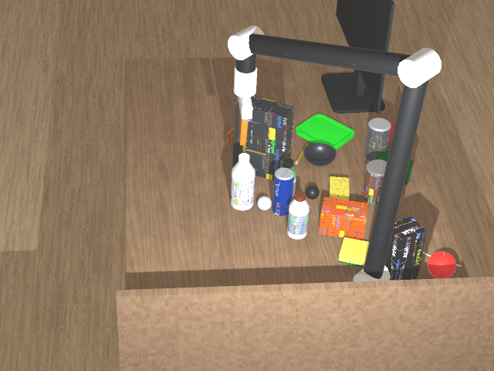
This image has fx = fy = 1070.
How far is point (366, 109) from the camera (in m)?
3.324
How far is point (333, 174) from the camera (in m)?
3.075
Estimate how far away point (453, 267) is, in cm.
271.1
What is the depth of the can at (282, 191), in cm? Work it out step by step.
True span: about 5.0 cm
Edges: (273, 191), (291, 192)
Apparent span = sqrt((291 - 273)^2 + (192 - 191)^2) = 18 px
Depth = focal length * true span / apparent span = 1070 * 5.0 / 18 = 297.2 cm
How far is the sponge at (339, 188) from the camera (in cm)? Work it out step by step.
True span: about 5.6 cm
Edges: (329, 188), (349, 188)
Apparent span = 349 - 329 = 20 px
Depth = focal length * true span / apparent span = 1070 * 5.6 / 20 = 299.6 cm
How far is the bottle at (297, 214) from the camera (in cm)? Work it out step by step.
True span: about 5.1 cm
Edges: (289, 214), (308, 216)
Apparent span = sqrt((308 - 289)^2 + (216 - 214)^2) = 19 px
Depth = focal length * true span / apparent span = 1070 * 5.1 / 19 = 287.2 cm
